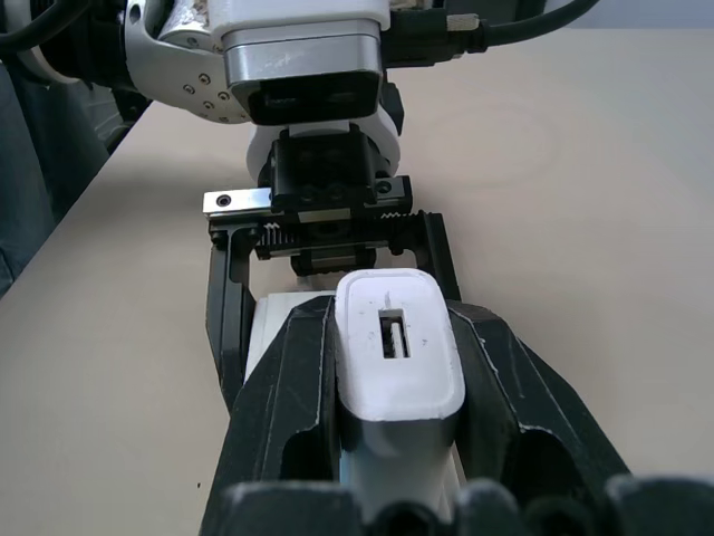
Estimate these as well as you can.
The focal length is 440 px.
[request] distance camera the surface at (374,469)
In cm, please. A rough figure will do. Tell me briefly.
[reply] Depth: 8 cm.
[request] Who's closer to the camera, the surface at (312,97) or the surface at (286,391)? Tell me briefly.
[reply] Should be the surface at (286,391).
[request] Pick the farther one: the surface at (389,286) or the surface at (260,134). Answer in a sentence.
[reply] I think the surface at (260,134).
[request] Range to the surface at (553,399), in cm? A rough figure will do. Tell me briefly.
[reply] 6 cm from the camera.
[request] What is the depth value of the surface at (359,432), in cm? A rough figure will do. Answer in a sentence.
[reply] The depth is 7 cm.
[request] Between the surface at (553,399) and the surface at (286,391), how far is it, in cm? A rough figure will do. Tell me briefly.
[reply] Estimated: 4 cm.
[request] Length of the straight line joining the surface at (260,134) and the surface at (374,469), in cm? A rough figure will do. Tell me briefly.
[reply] Around 13 cm, point to point.
